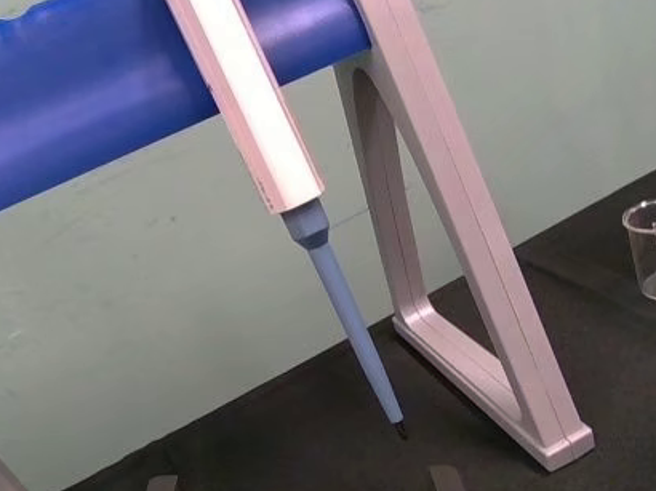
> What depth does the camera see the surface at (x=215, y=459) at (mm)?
373 millimeters
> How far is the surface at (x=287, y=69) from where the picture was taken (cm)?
26.1 centimeters
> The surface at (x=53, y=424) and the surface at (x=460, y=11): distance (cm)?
64.0 centimeters
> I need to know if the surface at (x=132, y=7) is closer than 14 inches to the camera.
yes
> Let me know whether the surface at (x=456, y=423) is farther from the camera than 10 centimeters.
yes
